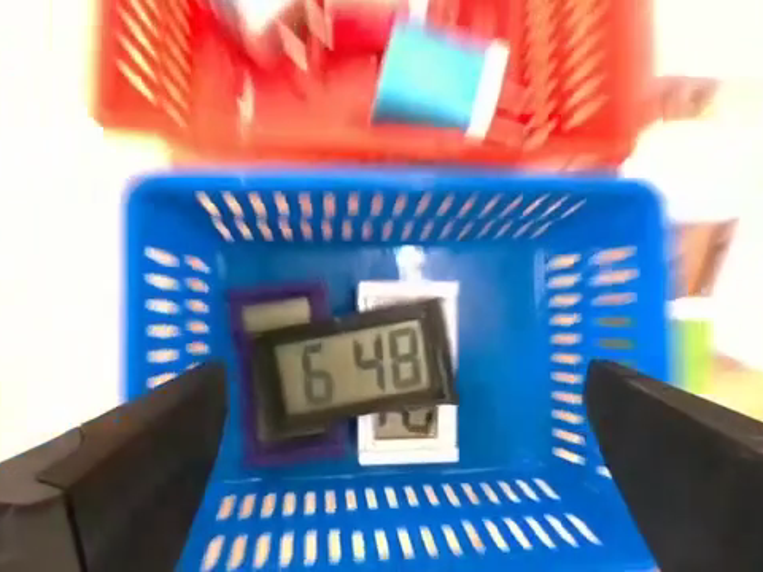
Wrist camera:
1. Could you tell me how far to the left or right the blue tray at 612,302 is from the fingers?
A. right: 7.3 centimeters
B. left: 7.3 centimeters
A
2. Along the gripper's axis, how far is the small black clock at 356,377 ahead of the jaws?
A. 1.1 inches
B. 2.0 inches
B
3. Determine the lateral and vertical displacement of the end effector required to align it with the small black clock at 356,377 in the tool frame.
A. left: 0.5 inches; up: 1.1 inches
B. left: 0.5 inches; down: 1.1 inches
B
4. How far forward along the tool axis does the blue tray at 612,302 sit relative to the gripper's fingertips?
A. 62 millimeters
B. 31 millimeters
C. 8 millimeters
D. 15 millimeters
A
